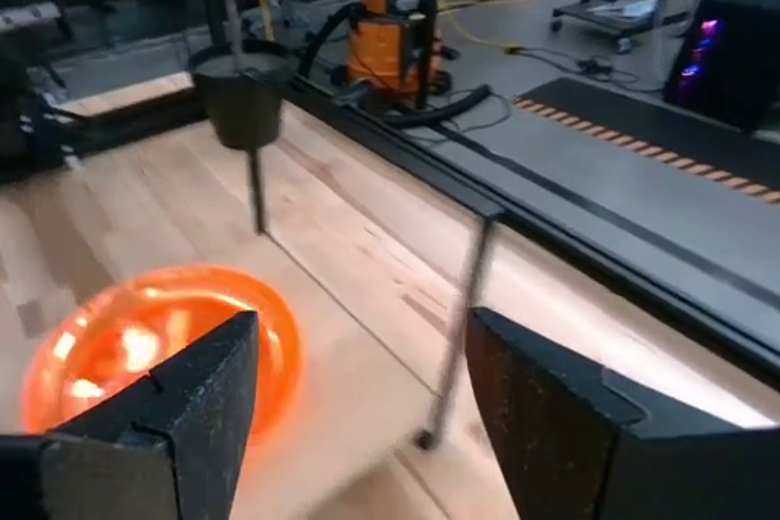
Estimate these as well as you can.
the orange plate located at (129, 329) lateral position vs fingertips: Left: 0.134 meters.
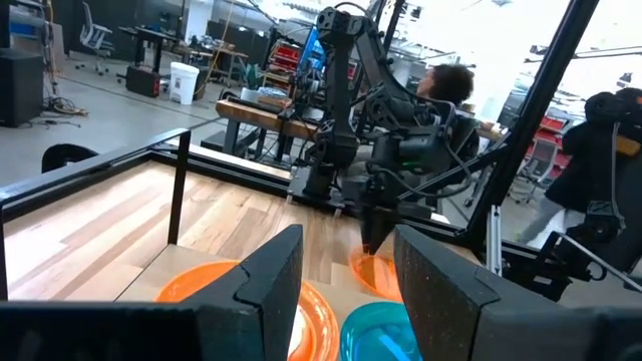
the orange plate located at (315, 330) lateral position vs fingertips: Left: 0.018 meters.
